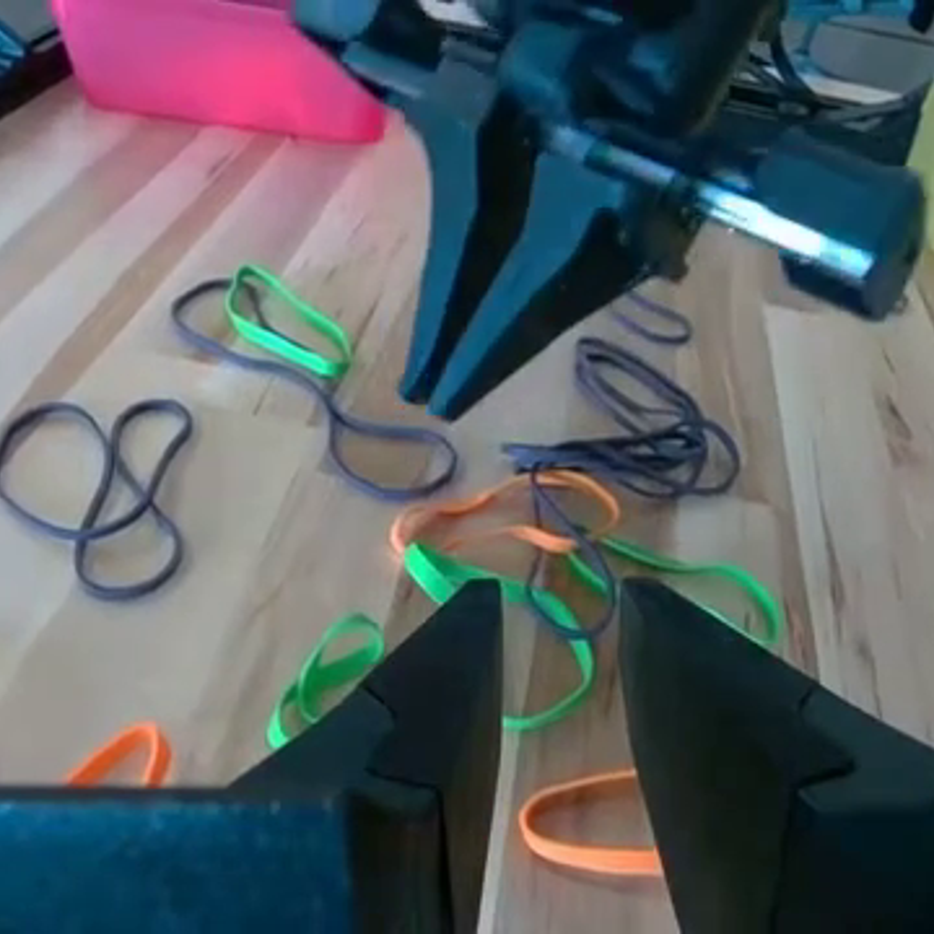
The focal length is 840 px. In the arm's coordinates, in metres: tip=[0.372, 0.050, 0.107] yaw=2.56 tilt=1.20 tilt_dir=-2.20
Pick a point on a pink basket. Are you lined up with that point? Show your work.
Pink basket: pixel (190, 60)
Going straight down, the gripper lands: below the image
Error right in the image ~ -0.165 m
Error up in the image ~ 0.402 m
Image right, in the arm's axes = (cos(yaw), sin(yaw)) = (cos(2.56), sin(2.56)) = (-0.836, 0.549)
Image up, in the arm's axes = (-sin(yaw), cos(yaw)) = (-0.549, -0.836)
Move = error right * image right + error up * image up = -0.165 * (-0.836, 0.549) + 0.402 * (-0.549, -0.836) = (-0.083, -0.427) m
New position = tip + move = (0.372, 0.050) + (-0.083, -0.427) = (0.289, -0.377) m
Length of the move = sqrt((-0.083)**2 + (-0.427)**2) = 0.435 m
Lined up (within 0.02 m)? 0.435 >= 0.02, so no
